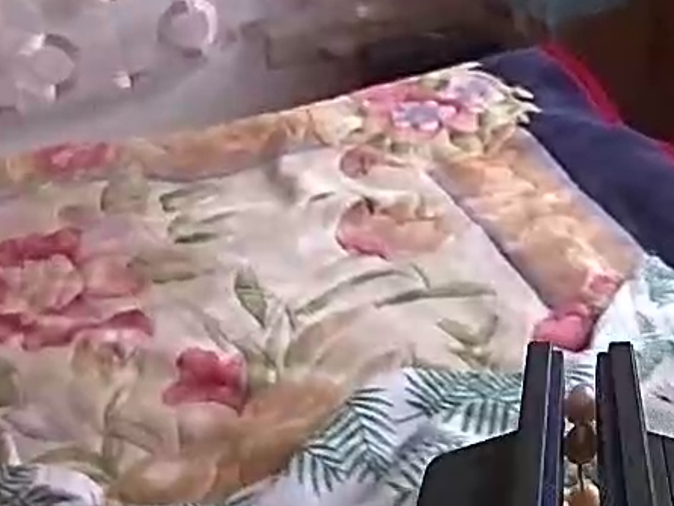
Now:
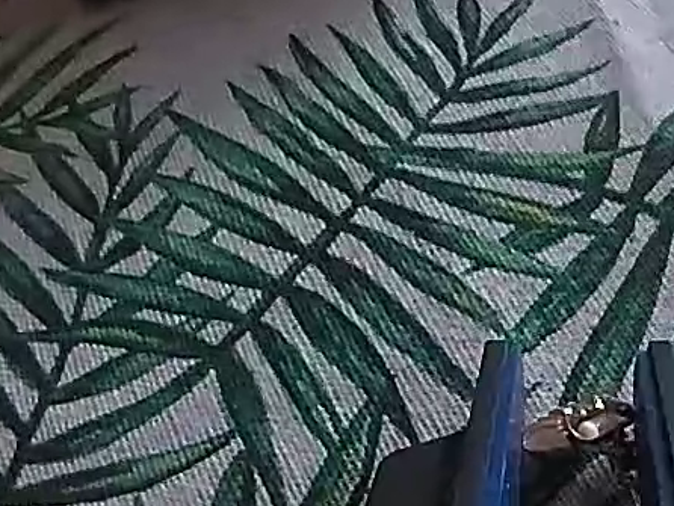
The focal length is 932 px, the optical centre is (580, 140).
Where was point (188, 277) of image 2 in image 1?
out of view
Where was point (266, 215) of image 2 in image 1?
out of view
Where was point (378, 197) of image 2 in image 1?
out of view
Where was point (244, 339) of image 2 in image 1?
out of view
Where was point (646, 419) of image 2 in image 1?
on the gripper
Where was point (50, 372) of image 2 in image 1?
out of view
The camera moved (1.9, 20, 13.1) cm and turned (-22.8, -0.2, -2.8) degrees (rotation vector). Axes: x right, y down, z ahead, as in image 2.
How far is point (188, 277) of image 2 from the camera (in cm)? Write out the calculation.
Same point in image 1: out of view, so can't triangulate
Estimated depth ≈ 13.9 cm
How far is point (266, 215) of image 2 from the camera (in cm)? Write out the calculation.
Same point in image 1: out of view, so can't triangulate
Estimated depth ≈ 14.8 cm
